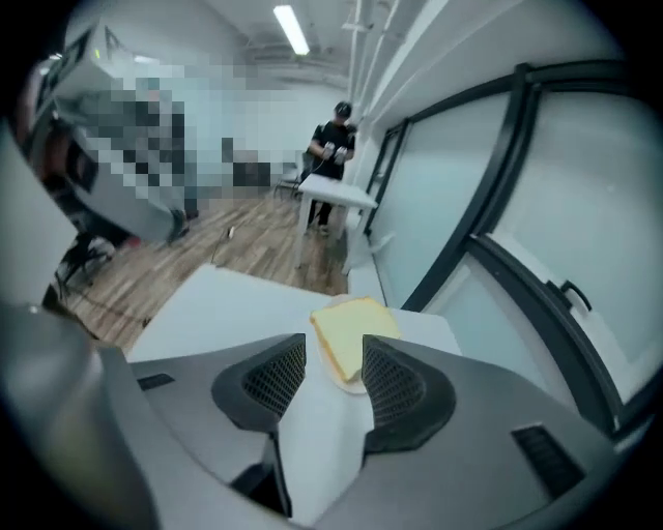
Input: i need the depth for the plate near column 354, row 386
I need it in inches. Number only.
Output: 7.3
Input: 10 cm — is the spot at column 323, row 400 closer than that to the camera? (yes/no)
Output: no
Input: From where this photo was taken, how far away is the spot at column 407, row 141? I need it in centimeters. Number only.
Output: 151.2
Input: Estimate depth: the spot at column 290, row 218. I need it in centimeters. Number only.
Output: 241.6
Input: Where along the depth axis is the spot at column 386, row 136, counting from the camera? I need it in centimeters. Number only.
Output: 215.9
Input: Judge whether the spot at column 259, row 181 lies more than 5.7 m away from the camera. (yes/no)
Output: no
